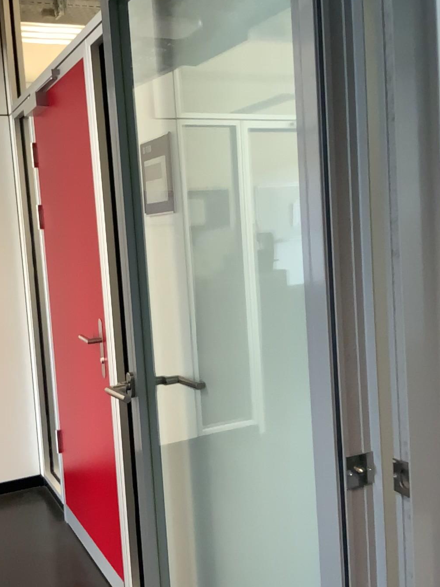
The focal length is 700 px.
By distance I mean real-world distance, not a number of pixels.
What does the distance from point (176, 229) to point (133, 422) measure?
1.72 ft

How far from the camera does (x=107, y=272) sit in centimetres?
183

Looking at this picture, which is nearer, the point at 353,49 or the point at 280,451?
the point at 353,49

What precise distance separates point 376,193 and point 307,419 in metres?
0.49

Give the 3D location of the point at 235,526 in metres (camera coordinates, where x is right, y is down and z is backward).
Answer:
(0.04, 0.57, -1.73)

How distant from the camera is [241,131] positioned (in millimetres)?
1511

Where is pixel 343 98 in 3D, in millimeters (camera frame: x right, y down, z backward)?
(184, -291, -1056)

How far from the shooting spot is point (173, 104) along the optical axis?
6.01ft

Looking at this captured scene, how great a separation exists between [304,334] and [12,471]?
3.13 metres

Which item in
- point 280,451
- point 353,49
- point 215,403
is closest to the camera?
point 353,49

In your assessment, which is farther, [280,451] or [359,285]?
[280,451]

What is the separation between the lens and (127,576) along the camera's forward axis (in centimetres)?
202

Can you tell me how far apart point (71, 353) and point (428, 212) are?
2438 millimetres

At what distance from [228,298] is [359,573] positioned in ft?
2.33

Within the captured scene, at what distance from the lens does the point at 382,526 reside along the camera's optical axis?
45.8 inches

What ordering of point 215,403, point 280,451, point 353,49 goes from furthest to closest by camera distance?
point 215,403, point 280,451, point 353,49

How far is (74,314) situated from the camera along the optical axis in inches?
123

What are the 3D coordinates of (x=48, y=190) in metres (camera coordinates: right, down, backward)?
(-0.78, -0.47, -3.18)

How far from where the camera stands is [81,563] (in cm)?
306

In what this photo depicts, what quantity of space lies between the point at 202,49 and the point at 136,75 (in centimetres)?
34

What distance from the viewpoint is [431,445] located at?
1.03m

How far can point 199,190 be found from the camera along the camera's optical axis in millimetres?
1731
